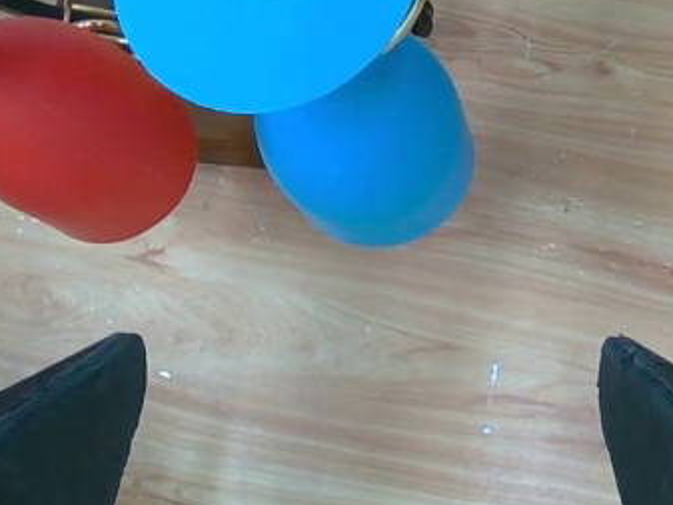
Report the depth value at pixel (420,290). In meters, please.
0.450 metres

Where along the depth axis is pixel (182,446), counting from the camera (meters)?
0.455 metres

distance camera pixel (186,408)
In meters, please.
0.458 metres

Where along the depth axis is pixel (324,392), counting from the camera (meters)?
0.449 metres

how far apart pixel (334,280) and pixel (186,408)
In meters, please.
0.113 metres

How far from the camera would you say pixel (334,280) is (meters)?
0.458 metres

